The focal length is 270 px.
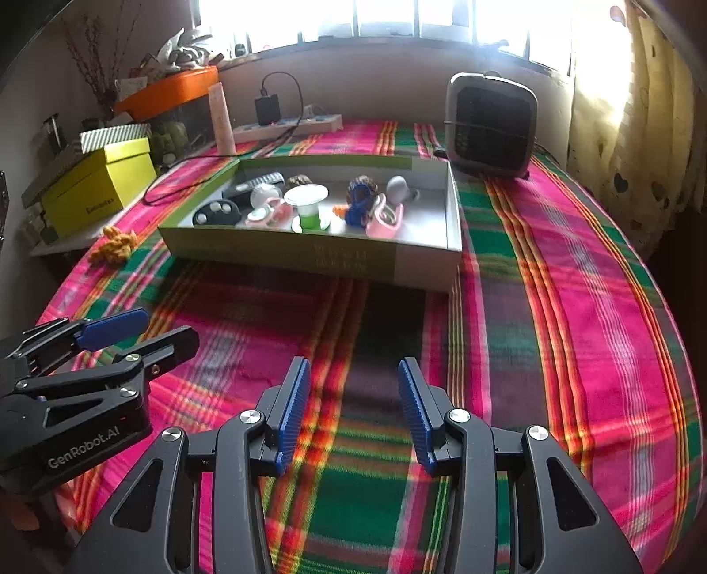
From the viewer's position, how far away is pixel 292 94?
20.59 inches

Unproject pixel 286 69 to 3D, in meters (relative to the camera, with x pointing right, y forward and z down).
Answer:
(-0.157, 0.478, -0.553)

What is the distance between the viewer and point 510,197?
10.14 inches

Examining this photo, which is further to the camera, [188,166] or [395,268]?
[188,166]

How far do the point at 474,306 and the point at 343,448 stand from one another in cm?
11.4

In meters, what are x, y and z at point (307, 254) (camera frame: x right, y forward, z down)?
(-0.028, 0.171, -0.026)

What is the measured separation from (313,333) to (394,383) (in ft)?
0.179

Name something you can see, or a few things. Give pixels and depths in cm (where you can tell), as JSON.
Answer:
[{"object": "small heater", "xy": [491, 124], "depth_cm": 24.5}, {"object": "shallow cardboard box", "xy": [309, 256], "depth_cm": 17.2}, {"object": "pink clip", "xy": [385, 217], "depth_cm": 19.5}, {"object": "yellow box", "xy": [100, 186]}]

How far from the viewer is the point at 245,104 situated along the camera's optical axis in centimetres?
54.3

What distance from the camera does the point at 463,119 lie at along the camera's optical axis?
25.7cm

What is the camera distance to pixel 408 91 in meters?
0.485

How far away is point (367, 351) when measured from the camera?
0.144 m

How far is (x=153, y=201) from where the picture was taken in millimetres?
325

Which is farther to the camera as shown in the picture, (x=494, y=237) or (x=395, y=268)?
(x=494, y=237)

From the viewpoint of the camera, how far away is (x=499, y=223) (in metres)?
0.219

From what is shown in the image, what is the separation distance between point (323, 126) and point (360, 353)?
0.461 m

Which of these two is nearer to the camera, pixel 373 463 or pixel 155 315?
pixel 373 463

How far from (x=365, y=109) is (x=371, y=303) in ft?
1.899
